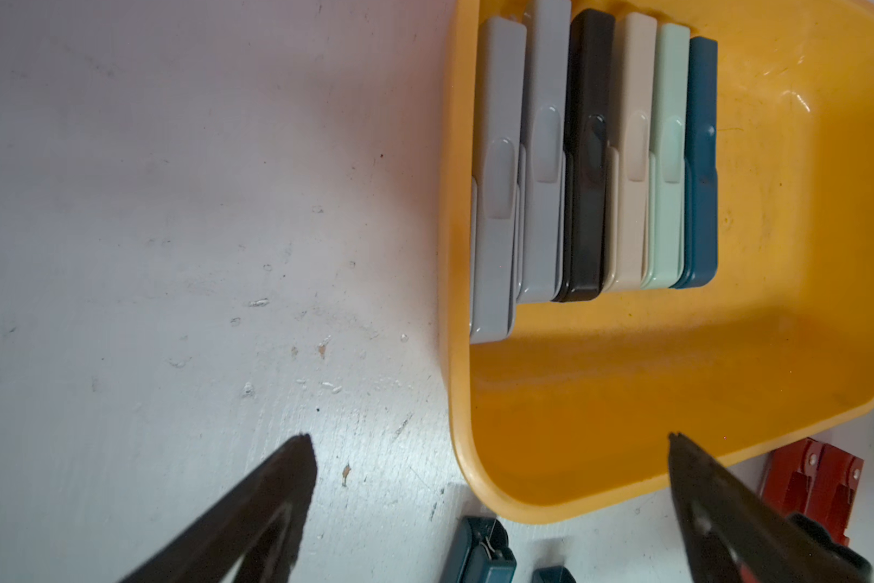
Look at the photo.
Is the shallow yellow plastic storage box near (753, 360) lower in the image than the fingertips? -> no
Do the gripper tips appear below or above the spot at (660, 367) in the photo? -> below
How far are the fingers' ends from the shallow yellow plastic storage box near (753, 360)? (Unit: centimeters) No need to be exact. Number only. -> 29
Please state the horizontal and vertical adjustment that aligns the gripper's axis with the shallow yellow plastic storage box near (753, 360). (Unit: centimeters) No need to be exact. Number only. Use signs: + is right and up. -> 21, -12
